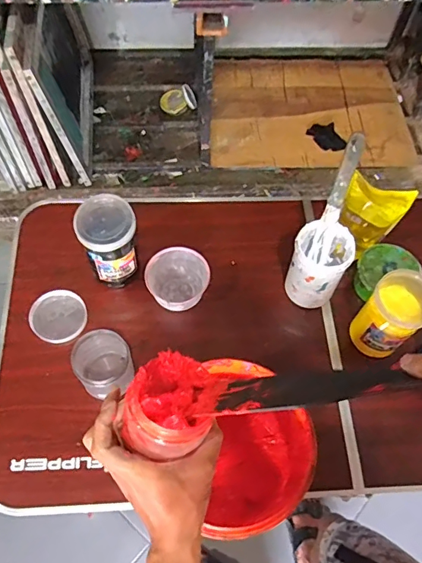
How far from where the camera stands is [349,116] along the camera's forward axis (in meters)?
1.91

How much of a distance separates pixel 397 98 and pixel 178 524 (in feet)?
6.79

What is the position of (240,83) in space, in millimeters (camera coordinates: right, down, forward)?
(126, -840, 2034)

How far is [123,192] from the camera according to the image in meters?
1.69

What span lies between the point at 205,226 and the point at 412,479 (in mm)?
602

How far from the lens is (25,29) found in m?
1.36

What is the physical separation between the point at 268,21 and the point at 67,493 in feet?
6.76

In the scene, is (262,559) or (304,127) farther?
(304,127)

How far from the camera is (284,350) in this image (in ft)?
2.70

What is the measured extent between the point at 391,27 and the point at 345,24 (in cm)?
19.3

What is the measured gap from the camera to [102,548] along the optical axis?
123.0 cm

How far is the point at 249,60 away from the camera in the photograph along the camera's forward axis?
212.4cm

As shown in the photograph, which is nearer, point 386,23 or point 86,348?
point 86,348

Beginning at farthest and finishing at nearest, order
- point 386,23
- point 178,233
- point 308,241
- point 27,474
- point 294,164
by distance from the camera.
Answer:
1. point 386,23
2. point 294,164
3. point 178,233
4. point 308,241
5. point 27,474

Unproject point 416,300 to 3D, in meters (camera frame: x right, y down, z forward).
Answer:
(0.341, 0.033, 0.762)

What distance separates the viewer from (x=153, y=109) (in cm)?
194.1

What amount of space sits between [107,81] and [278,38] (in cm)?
78.7

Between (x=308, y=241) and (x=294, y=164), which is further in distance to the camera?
(x=294, y=164)

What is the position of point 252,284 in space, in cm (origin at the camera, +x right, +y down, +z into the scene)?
(8.1, 0.8, 89.6)

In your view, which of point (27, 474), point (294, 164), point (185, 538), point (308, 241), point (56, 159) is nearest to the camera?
point (185, 538)

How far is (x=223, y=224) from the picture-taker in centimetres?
97.1

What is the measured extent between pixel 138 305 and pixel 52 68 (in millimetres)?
1108

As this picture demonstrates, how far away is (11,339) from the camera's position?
81.5 cm
